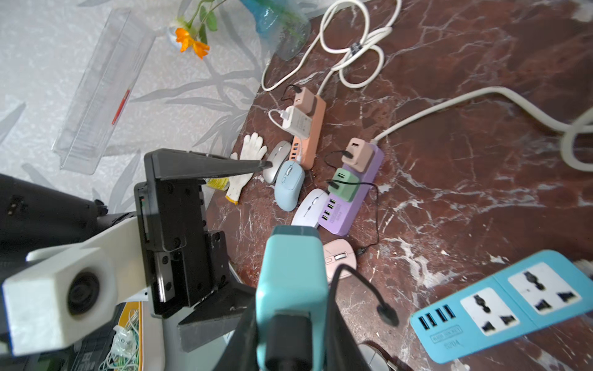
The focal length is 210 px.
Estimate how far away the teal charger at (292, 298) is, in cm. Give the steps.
Actual size ≈ 2.4 cm
Edges: (255, 298), (327, 298)
Size in pixels = 327 - 255 = 72 px
Distance from the camera = focal length × actual size / size in pixels = 210 × 2.4 / 72 = 7.0 cm
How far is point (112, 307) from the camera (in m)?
0.113
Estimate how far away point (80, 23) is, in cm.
47.7
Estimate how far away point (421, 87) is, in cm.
35.4
